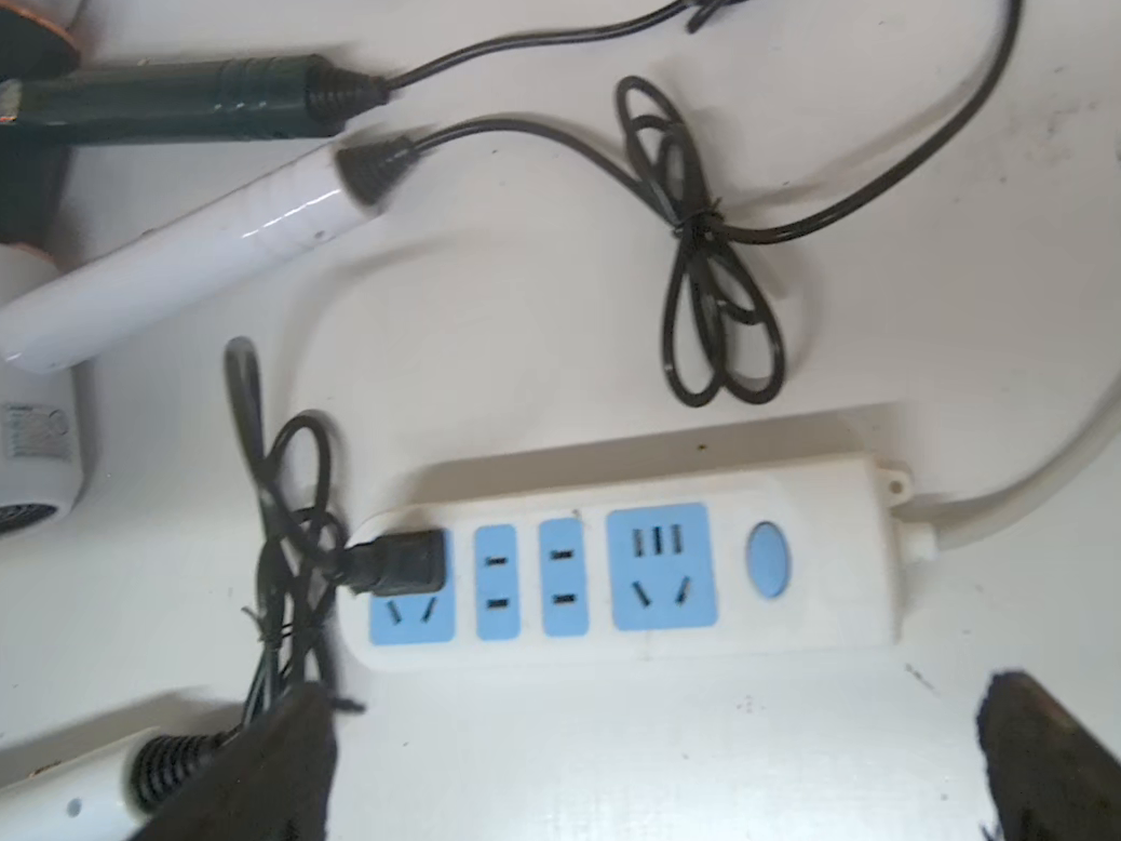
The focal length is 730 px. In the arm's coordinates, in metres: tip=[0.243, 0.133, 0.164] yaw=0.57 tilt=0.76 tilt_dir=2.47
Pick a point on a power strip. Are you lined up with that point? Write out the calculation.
Power strip: pixel (741, 561)
Where the gripper would land if it went straight down: (773, 612)
Offset right in the picture ~ -0.009 m
Offset up in the picture ~ 0.014 m
Picture right, in the arm's axes = (cos(yaw), sin(yaw)) = (cos(0.57), sin(0.57)) = (0.842, 0.540)
Picture up, in the arm's axes = (-sin(yaw), cos(yaw)) = (-0.540, 0.842)
Move = offset right * picture right + offset up * picture up = -0.009 * (0.842, 0.540) + 0.014 * (-0.540, 0.842) = (-0.015, 0.007) m
New position = tip + move = (0.243, 0.133) + (-0.015, 0.007) = (0.228, 0.140) m
Distance to move = sqrt((-0.015)**2 + 0.007**2) = 0.017 m
Lined up (within 0.02 m)? 0.017 < 0.02, so yes
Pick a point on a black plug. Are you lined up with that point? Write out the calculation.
Black plug: pixel (403, 561)
Where the gripper would land if it went straight down: (773, 612)
Offset right in the picture ~ -0.121 m
Offset up in the picture ~ 0.011 m
Picture right, in the arm's axes = (cos(yaw), sin(yaw)) = (cos(0.57), sin(0.57)) = (0.842, 0.540)
Picture up, in the arm's axes = (-sin(yaw), cos(yaw)) = (-0.540, 0.842)
Move = offset right * picture right + offset up * picture up = -0.121 * (0.842, 0.540) + 0.011 * (-0.540, 0.842) = (-0.108, -0.056) m
New position = tip + move = (0.243, 0.133) + (-0.108, -0.056) = (0.135, 0.077) m
Distance to move = sqrt((-0.108)**2 + (-0.056)**2) = 0.122 m
Lined up (within 0.02 m)? 0.122 >= 0.02, so no
